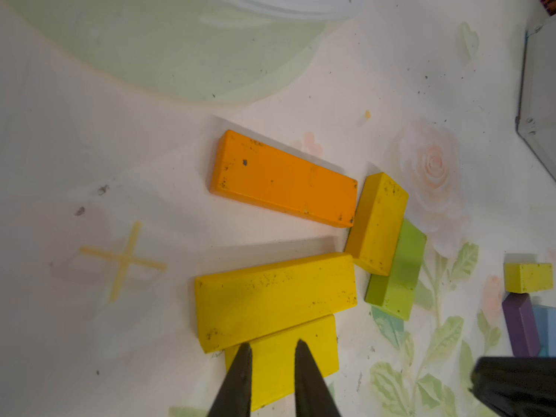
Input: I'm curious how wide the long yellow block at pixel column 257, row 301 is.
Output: 32 millimeters
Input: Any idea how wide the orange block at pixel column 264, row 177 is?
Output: 29 millimeters
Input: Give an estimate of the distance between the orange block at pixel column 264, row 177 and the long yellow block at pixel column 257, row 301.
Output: 57 millimeters
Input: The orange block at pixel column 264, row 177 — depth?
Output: 127 millimeters
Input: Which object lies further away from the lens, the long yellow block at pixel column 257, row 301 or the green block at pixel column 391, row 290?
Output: the green block
